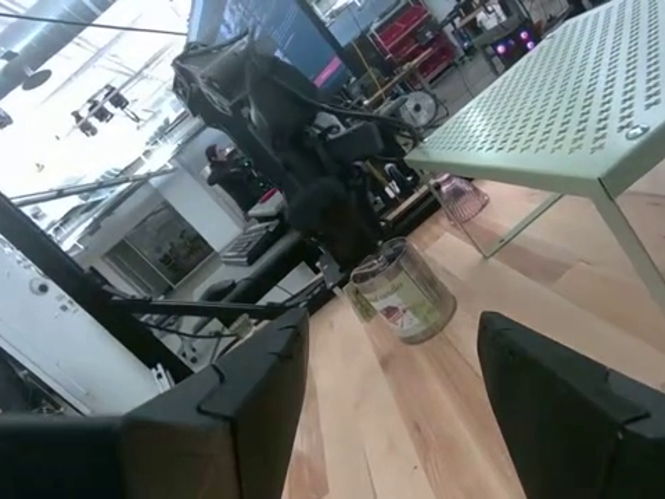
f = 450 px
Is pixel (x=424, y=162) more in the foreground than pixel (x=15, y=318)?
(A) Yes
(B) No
A
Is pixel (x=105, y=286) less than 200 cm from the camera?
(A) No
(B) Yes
B
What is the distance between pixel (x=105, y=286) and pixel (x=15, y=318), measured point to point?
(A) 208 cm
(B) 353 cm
B
